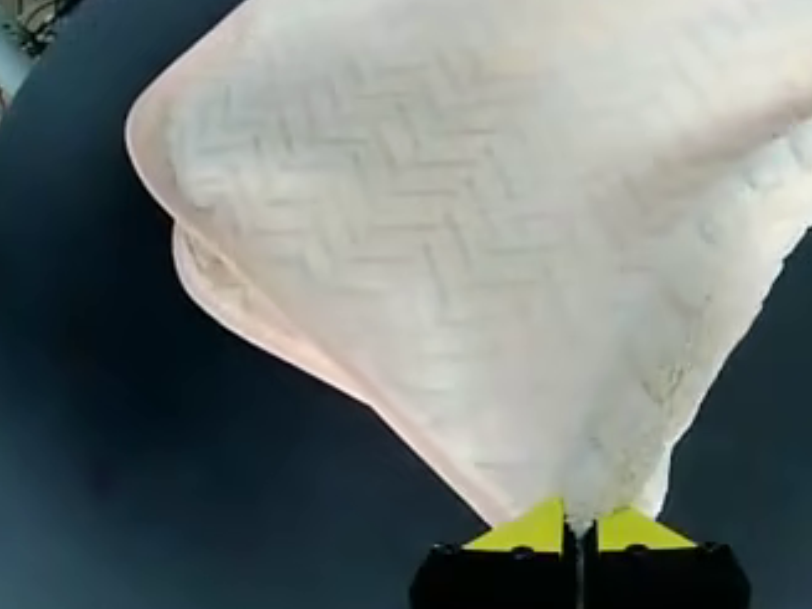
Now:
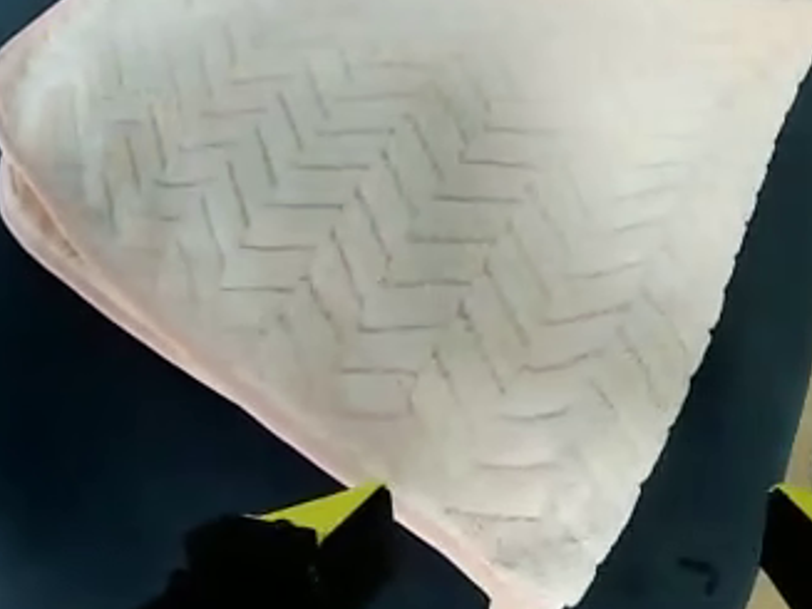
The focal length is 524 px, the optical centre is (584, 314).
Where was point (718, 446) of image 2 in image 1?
out of view
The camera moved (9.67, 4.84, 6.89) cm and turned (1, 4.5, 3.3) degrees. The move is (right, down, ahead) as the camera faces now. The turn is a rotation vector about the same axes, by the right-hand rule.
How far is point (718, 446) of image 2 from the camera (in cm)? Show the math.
Match in image 1: out of view, so can't triangulate
Depth by eye ≈ 19.1 cm
